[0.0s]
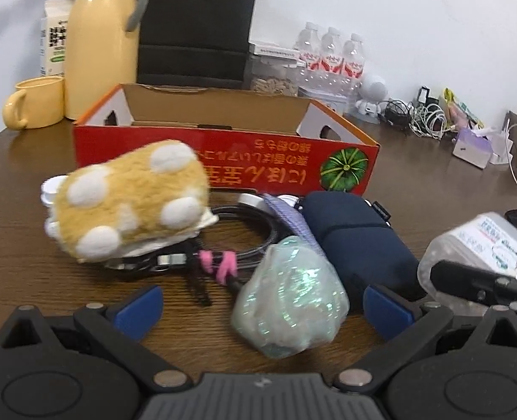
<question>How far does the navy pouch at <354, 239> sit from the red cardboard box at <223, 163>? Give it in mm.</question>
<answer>149</answer>
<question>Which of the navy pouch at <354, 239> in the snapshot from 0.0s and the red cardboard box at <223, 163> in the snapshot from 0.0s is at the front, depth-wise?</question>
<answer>navy pouch</answer>
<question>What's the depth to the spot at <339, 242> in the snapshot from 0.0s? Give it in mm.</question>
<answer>231</answer>
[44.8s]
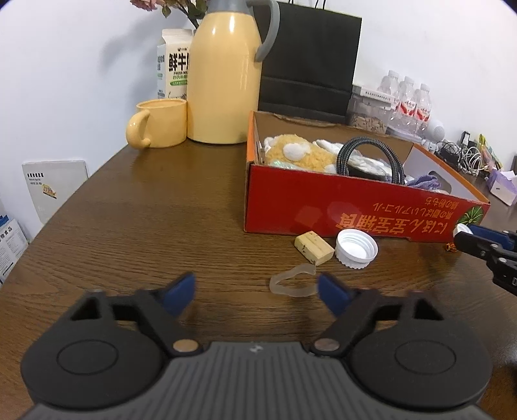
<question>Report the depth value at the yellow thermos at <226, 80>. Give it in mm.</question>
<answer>358</answer>
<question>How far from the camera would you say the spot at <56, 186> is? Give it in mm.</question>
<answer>731</answer>
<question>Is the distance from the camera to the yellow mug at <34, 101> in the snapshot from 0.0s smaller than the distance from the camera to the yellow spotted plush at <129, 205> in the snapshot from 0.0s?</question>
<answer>nope</answer>
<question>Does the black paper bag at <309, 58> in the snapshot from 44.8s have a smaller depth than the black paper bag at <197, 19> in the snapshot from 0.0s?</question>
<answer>yep</answer>
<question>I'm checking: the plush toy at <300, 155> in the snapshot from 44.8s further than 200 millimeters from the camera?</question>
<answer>yep</answer>
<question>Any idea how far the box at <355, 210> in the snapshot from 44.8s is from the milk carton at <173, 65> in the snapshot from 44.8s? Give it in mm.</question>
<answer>443</answer>
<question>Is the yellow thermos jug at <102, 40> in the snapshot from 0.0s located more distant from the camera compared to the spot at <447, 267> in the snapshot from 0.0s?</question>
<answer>yep</answer>
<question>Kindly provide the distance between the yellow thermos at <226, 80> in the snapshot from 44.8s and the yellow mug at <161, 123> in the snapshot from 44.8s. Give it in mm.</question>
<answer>131</answer>
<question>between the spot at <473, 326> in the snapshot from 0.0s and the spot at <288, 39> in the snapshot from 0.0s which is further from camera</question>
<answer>spot at <288, 39> in the snapshot from 0.0s</answer>
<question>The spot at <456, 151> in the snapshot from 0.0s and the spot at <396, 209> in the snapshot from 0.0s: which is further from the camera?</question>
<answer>spot at <456, 151> in the snapshot from 0.0s</answer>
